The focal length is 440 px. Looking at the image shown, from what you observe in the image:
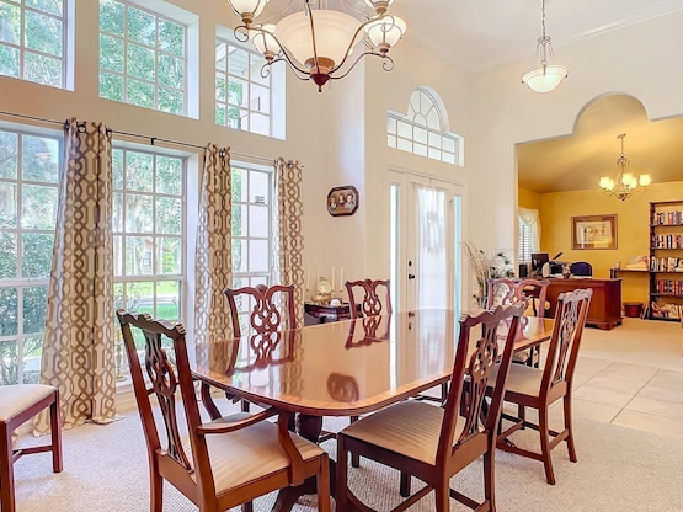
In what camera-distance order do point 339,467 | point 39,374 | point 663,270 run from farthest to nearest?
1. point 663,270
2. point 39,374
3. point 339,467

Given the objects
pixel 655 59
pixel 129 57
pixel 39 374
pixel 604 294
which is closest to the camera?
pixel 39 374

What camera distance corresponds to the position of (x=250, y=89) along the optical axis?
4.34 meters

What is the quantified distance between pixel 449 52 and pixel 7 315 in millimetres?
5282

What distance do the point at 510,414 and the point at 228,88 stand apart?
3688mm

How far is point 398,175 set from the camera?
16.0 ft

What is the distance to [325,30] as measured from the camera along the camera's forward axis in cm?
222

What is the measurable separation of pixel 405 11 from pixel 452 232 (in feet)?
8.57

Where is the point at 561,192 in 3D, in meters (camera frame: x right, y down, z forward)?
(4.77, -1.38, 9.60)

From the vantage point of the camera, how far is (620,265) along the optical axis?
28.8 feet

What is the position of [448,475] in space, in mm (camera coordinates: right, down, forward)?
(380, 781, 1580)

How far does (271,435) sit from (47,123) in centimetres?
261

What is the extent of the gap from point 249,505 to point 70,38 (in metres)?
3.25

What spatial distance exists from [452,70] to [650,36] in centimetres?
210

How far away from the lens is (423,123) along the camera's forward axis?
5.44 metres

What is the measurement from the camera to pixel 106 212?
3083 mm

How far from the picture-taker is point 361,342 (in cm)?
234

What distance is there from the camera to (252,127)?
4.37 metres

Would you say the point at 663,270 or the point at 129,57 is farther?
the point at 663,270

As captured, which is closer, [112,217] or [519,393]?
[519,393]

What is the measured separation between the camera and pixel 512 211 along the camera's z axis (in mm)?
5736

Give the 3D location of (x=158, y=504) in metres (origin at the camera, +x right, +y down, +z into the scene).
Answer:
(-0.70, 0.95, 1.69)

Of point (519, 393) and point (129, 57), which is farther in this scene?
point (129, 57)
